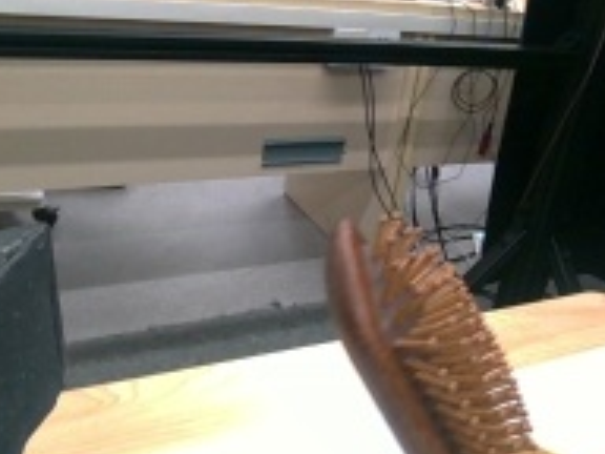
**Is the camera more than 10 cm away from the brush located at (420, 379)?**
yes

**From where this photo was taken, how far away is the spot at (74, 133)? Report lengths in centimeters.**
about 136.2 cm

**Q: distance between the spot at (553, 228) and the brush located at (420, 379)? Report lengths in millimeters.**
about 1417 mm

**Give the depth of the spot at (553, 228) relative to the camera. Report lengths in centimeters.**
about 151.8 cm

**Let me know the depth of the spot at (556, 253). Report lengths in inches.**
about 60.1 in

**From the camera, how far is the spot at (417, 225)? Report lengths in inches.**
about 75.9 in

